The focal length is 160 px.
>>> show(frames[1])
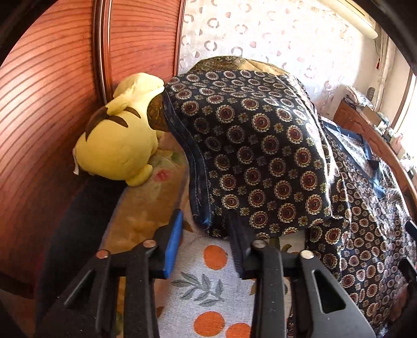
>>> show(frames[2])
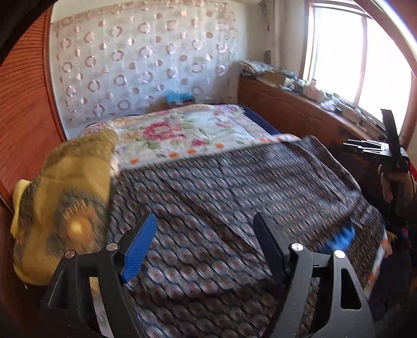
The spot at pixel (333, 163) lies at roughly 31.2 cm from the camera.
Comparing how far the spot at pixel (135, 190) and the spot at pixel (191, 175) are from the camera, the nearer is the spot at pixel (135, 190).
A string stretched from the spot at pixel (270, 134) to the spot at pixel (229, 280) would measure 104.2 cm.
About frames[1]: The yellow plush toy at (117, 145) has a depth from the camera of 31.4 cm.
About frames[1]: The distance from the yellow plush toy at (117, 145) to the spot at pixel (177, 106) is 25.5 cm.
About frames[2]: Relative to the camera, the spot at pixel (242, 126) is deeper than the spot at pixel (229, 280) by 91.5 cm.
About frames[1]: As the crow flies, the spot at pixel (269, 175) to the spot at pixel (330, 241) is 7.4 cm.
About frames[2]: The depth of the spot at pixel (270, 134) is 101.1 cm.
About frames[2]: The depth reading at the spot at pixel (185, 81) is 166.1 cm.
